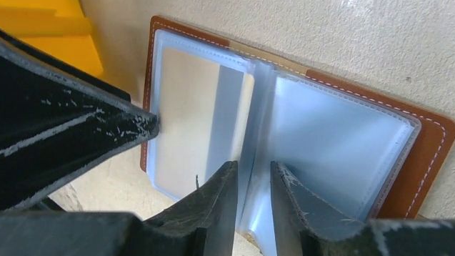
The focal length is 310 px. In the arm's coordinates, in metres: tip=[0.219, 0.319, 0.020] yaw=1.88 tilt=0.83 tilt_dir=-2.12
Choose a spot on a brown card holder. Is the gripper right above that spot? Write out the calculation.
Brown card holder: pixel (433, 144)
Going straight down, the gripper lands at: (261, 167)
Offset right in the image ≈ 0.073 m
Offset up in the image ≈ 0.024 m
Image right, in the arm's axes = (cos(yaw), sin(yaw)) = (cos(1.88), sin(1.88)) = (-0.304, 0.953)
Image up, in the arm's axes = (-sin(yaw), cos(yaw)) = (-0.953, -0.304)
Move = offset right × image right + offset up × image up = 0.073 × (-0.304, 0.953) + 0.024 × (-0.953, -0.304) = (-0.045, 0.062) m
Goal = tip + move = (0.219, 0.319) + (-0.045, 0.062) = (0.174, 0.381) m
Distance to move = √((-0.045)² + 0.062²) = 0.077 m
Lined up (within 0.02 m)? 0.077 ≥ 0.02, so no
